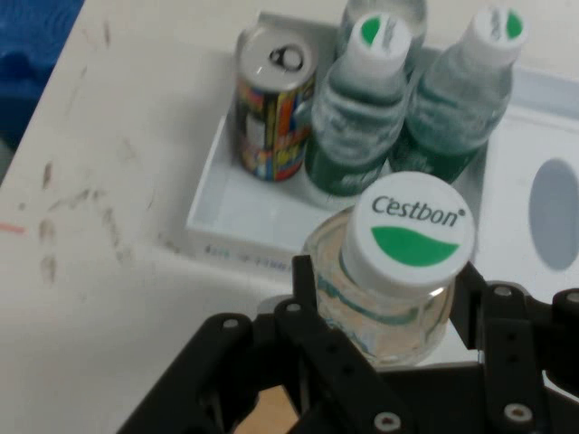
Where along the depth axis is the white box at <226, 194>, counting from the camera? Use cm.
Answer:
46.9 cm
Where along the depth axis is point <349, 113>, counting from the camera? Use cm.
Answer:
33.4 cm
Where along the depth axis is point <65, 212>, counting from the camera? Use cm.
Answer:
46.0 cm
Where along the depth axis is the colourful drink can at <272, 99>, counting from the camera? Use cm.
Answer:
35.3 cm
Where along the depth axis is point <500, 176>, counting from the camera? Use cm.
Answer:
48.9 cm
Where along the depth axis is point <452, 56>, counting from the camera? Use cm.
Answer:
32.2 cm
